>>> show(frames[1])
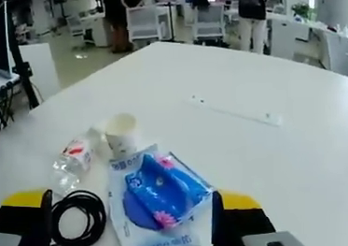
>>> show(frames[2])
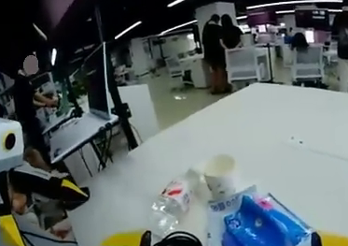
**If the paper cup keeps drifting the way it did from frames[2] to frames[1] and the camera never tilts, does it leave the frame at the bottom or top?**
top

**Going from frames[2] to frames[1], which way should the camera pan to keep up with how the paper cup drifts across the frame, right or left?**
left

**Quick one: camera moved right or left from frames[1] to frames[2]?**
left

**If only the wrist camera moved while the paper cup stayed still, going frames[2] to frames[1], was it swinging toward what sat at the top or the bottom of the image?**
the bottom

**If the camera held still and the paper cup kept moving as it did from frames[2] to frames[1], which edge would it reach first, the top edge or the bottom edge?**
the top edge

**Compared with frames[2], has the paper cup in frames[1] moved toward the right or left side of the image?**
left

